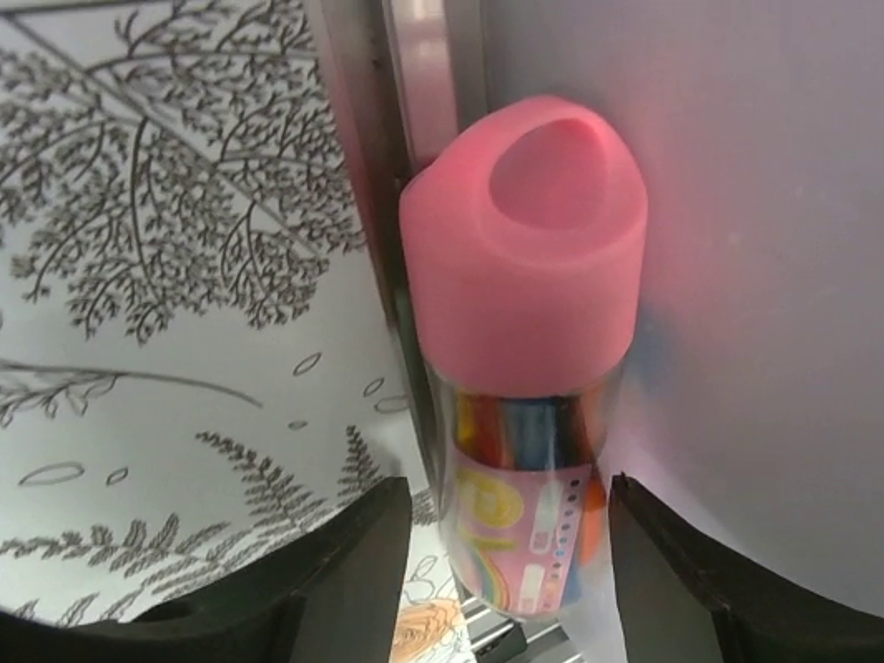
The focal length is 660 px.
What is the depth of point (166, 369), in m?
0.102
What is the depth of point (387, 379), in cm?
12.8
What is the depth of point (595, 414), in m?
0.129
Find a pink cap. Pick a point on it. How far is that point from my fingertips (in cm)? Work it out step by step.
Where the fingertips would meet: pixel (508, 490), depth ~ 14.9 cm
Pink cap: pixel (522, 223), depth ~ 9.7 cm
Forward = object depth - fingertip depth = 9.7 - 14.9 = -5.2 cm
Right of the fingertips ~ 0.3 cm
Down from the fingertips ~ -4.6 cm
Total distance = sqrt(forward**2 + right**2 + down**2) = sqrt((-5.2)**2 + 0.3**2 + (-4.6)**2) = 6.9 cm
